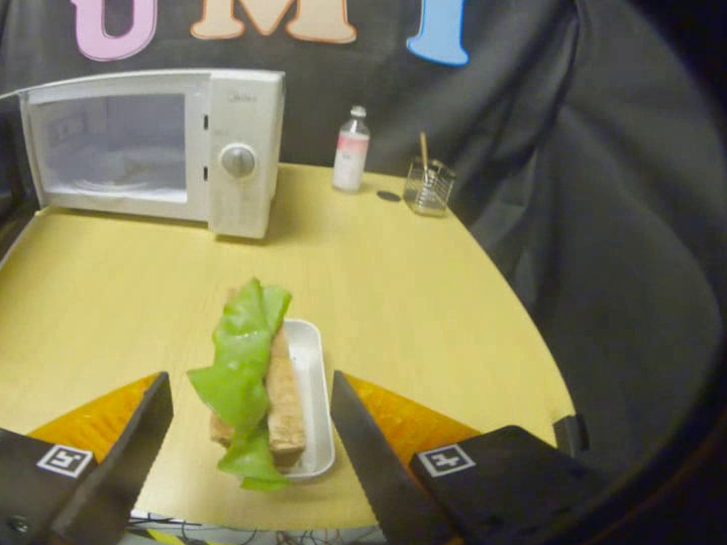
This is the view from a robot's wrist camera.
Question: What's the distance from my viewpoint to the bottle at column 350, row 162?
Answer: About 59.0 cm.

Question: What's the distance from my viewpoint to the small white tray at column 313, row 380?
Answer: About 27.0 cm.

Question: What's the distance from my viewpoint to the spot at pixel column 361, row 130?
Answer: About 56.5 cm.

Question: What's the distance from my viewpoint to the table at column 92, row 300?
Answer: About 26.2 cm.

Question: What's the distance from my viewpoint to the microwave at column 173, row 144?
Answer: About 37.6 cm.

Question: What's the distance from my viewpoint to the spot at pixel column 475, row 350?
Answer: About 37.9 cm.

